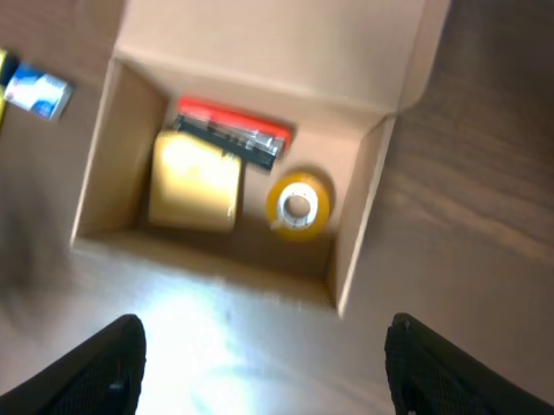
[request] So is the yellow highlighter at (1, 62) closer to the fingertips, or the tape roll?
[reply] the tape roll
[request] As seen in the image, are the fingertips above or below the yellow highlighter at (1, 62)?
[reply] below
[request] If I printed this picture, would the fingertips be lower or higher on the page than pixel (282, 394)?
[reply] higher
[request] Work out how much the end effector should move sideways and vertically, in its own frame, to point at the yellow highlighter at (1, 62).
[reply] left: 243 mm and up: 49 mm
